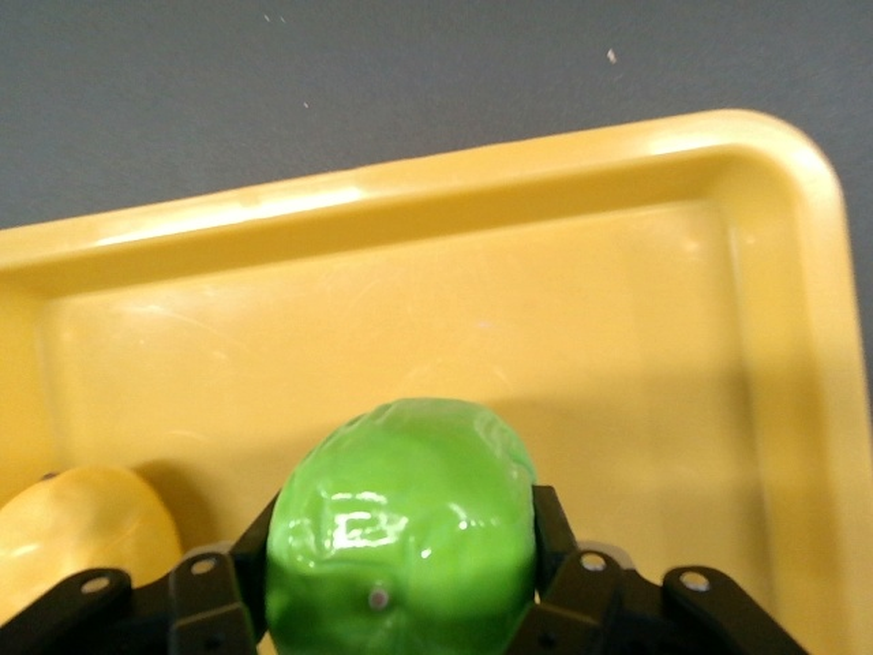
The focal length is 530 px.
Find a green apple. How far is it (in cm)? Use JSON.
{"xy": [401, 549], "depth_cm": 11.1}
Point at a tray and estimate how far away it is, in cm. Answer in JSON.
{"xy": [632, 287], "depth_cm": 20.2}
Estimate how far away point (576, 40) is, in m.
0.20
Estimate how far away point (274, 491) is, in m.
0.21
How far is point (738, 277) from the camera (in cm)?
19.4
